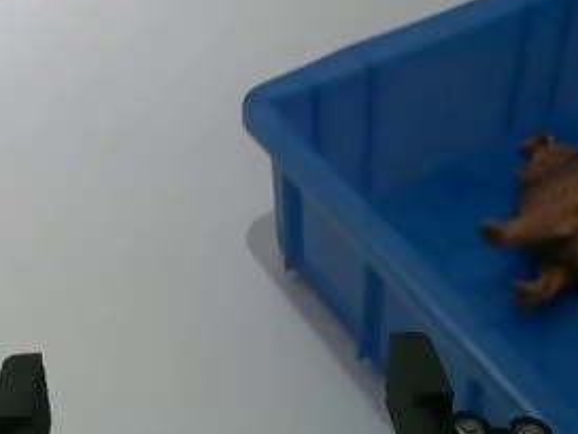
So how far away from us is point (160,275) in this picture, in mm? 316 mm
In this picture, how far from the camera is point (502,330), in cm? 29.9 cm
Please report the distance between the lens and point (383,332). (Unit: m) 0.275 m
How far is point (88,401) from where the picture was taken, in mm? 280 mm
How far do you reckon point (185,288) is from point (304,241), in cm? 4.8 cm
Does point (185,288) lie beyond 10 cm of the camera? yes
